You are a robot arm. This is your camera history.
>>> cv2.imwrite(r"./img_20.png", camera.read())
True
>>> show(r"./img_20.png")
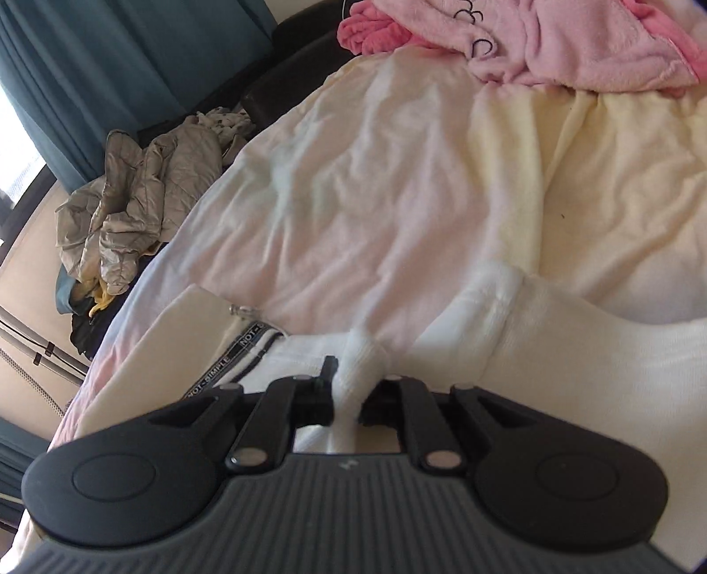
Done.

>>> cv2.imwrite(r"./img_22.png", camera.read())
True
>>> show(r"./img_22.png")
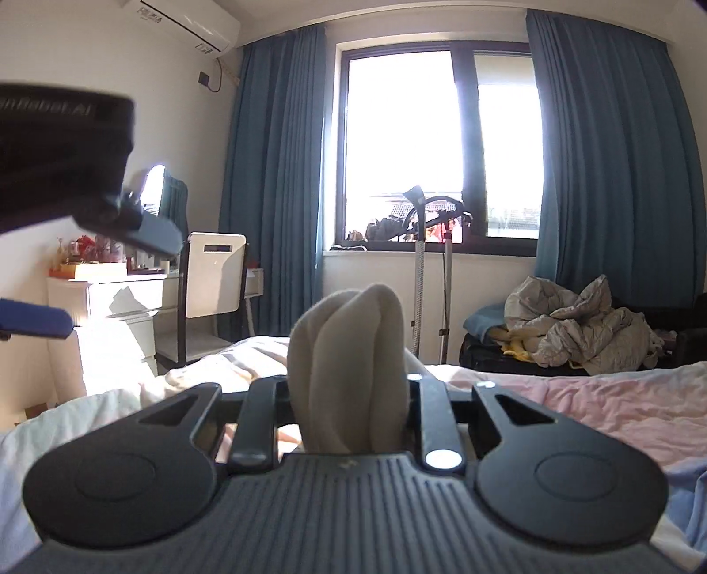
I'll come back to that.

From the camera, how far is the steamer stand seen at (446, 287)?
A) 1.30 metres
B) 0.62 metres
A
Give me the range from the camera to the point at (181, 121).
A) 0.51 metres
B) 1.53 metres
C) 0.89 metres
B
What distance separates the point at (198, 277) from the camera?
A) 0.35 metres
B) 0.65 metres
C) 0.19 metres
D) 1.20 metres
D
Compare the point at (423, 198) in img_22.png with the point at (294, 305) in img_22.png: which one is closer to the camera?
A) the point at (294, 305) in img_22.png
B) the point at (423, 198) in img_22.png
B
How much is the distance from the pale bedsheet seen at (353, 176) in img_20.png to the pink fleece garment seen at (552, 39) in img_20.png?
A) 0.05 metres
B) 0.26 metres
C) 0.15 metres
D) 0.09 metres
B
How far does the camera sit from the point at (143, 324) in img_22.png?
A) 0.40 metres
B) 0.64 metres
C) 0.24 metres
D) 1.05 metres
D
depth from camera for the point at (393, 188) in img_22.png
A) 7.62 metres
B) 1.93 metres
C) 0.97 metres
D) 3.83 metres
B
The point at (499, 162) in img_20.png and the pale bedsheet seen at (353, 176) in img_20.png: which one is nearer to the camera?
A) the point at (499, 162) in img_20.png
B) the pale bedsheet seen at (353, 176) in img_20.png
A
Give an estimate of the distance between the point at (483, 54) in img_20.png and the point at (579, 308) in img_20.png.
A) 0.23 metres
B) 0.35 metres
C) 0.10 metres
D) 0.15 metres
B
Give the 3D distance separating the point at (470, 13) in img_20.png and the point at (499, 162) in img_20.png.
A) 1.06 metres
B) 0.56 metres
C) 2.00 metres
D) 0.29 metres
D
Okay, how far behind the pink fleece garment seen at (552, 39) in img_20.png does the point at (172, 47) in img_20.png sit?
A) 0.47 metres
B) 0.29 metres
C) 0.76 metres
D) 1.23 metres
C
